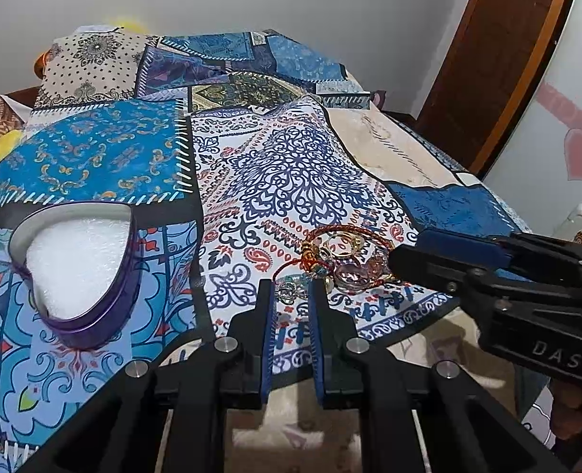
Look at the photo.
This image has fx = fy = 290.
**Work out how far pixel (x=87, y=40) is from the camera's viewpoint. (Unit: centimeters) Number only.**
39.1

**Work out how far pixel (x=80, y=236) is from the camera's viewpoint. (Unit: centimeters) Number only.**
16.3

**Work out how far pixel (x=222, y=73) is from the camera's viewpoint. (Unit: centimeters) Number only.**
59.0

